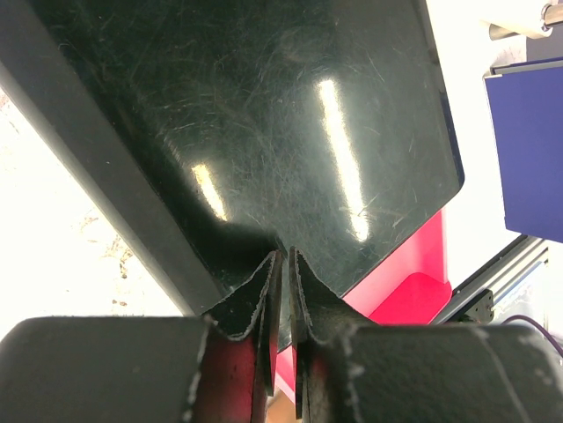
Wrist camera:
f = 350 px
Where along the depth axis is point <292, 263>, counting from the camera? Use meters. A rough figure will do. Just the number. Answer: 0.13
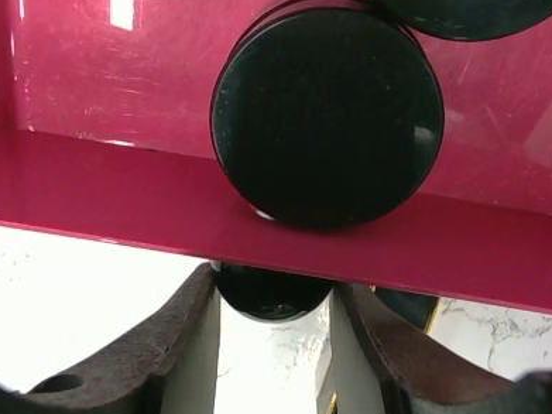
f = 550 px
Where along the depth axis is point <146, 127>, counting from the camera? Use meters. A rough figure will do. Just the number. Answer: 0.14
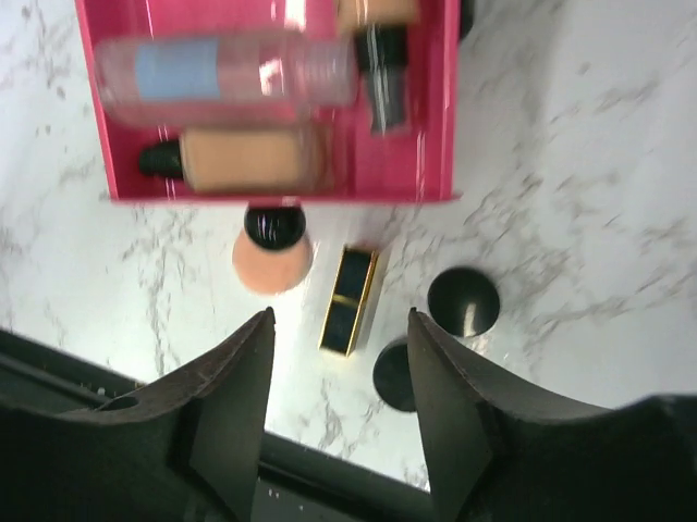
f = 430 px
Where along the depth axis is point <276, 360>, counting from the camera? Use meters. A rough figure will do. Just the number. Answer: 0.32
